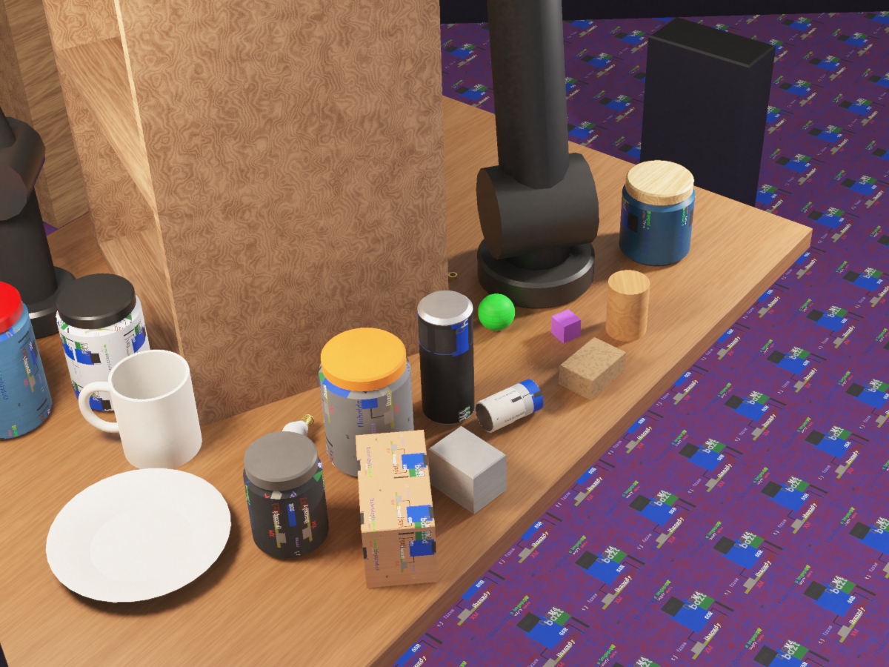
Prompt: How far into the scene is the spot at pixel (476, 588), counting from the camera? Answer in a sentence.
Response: I'd say 2.38m.

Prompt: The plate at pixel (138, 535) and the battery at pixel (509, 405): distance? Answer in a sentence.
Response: I get 0.37m.

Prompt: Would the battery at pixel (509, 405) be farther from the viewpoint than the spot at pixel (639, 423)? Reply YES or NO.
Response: NO

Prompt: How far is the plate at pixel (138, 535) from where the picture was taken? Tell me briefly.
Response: Around 1.29m.

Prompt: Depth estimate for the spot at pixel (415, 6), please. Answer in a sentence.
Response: It's about 1.25m away.

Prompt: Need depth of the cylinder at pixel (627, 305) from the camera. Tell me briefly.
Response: Roughly 1.47m.

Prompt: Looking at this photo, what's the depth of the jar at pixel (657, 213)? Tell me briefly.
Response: Depth: 1.55m.

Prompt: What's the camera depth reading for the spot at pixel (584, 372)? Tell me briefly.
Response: Maybe 1.42m.

